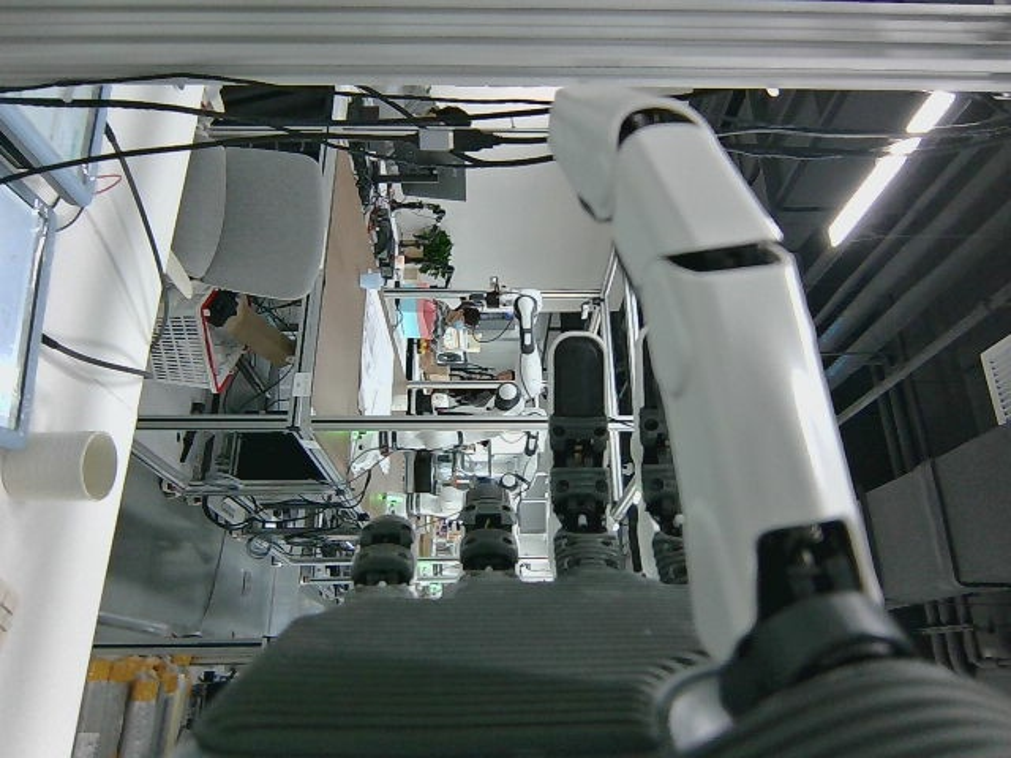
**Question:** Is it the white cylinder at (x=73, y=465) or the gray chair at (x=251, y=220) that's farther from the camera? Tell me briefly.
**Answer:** The gray chair sits farther back.

